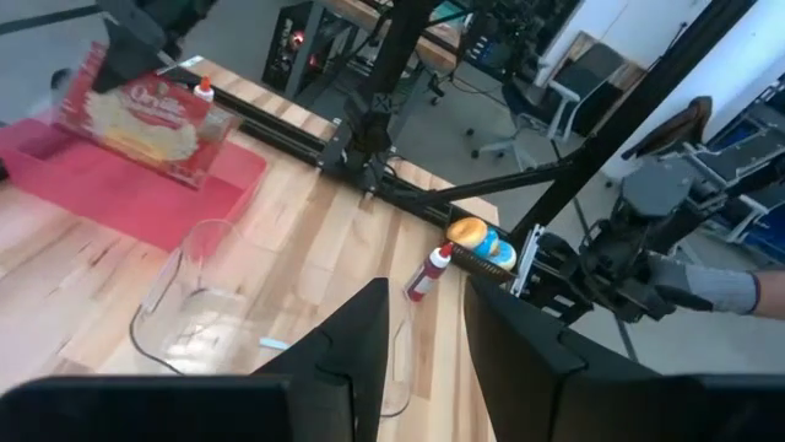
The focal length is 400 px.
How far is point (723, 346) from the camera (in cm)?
286.3
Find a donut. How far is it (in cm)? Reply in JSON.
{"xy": [467, 232], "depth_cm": 71.3}
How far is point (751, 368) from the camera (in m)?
2.814
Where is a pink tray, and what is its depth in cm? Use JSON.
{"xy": [149, 209], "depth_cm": 52.8}
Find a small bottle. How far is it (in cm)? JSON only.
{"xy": [429, 271], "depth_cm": 59.1}
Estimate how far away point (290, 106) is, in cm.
88.5
